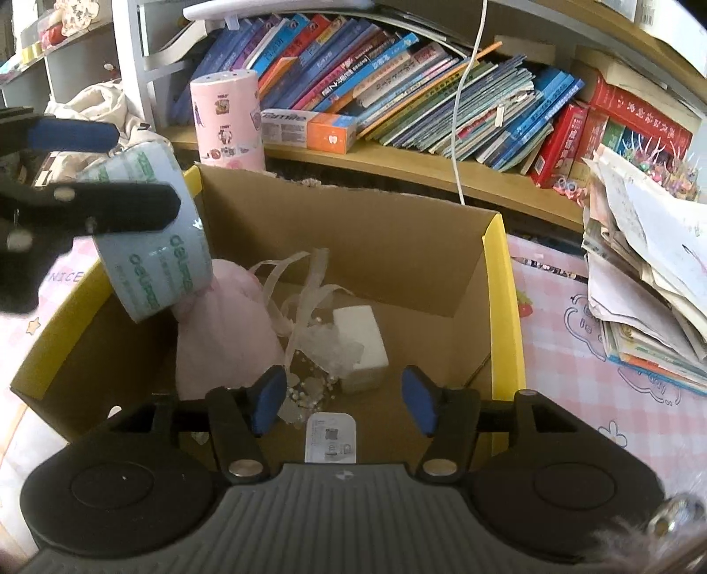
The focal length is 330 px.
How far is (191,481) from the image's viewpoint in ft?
0.160

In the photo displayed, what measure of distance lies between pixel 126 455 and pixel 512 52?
537 millimetres

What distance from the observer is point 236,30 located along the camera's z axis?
1.195 feet

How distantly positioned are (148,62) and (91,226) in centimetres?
50.4

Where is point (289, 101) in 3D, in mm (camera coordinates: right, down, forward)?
(-79, -294, 439)

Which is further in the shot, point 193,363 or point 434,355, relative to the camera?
point 434,355

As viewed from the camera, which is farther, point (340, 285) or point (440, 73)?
point (440, 73)

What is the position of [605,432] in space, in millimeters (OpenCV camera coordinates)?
(248, 130, 213)

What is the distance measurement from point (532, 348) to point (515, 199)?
0.715 feet

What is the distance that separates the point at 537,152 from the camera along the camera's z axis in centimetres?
39.7

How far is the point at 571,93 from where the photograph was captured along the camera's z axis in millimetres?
295

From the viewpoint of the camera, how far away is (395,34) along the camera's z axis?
327 mm

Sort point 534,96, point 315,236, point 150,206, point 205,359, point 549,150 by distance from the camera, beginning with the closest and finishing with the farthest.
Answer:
point 150,206
point 205,359
point 315,236
point 534,96
point 549,150

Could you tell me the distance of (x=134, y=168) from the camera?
0.108m

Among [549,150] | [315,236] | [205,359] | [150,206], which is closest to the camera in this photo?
[150,206]

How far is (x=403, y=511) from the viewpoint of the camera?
0.045 meters

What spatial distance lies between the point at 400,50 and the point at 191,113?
379mm

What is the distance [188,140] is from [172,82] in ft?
0.434

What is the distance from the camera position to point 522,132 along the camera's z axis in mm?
373

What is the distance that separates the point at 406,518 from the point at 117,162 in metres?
0.152

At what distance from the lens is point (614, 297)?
9.53 inches

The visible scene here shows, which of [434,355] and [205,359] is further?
[434,355]

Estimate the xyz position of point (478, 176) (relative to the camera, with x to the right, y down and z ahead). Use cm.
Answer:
(19.3, -16.4, 41.4)
